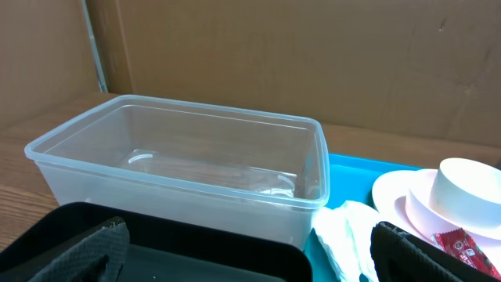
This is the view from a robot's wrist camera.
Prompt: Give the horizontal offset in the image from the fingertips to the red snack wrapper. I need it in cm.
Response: right: 19.9

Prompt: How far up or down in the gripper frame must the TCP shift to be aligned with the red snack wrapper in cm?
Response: down: 12.3

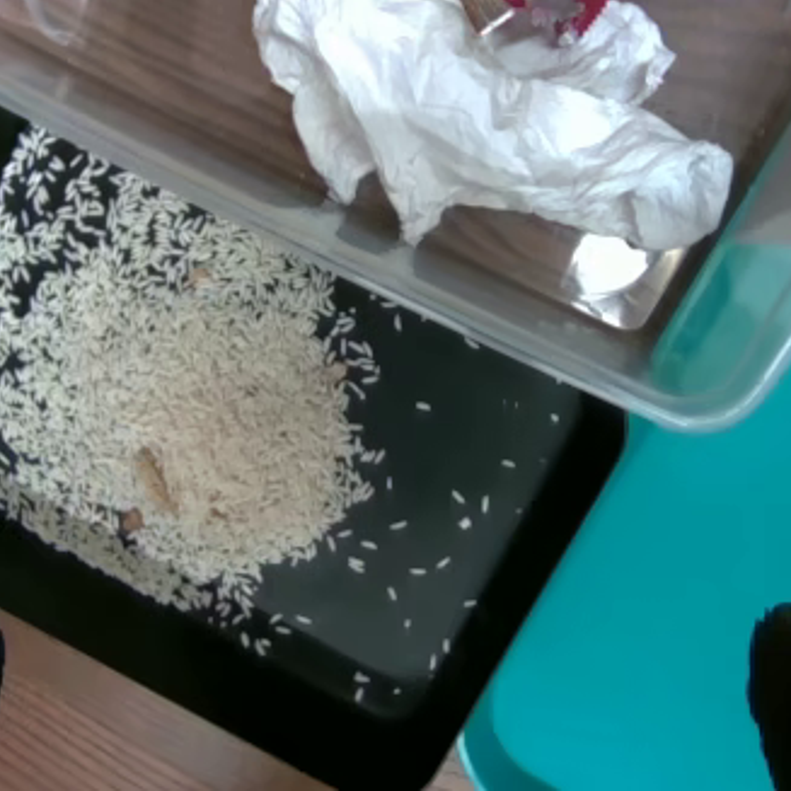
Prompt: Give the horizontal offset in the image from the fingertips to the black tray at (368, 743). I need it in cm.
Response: left: 0.5

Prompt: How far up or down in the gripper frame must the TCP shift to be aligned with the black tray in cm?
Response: down: 21.1

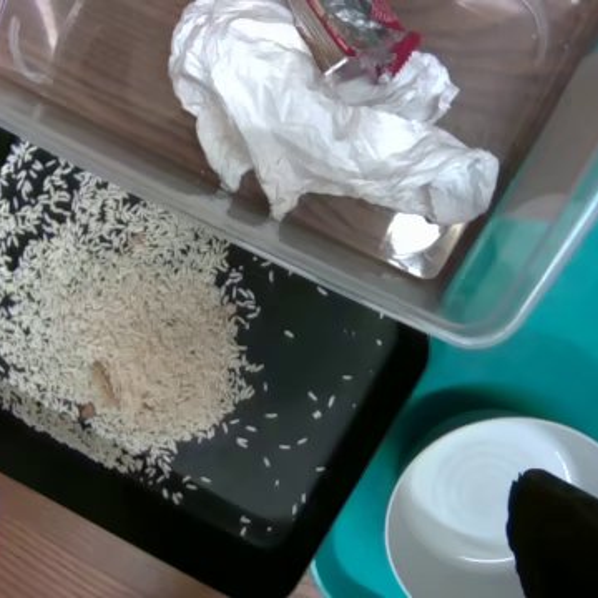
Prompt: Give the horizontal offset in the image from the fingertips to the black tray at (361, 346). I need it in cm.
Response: right: 6.0

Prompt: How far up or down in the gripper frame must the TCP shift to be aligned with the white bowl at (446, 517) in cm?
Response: down: 16.9

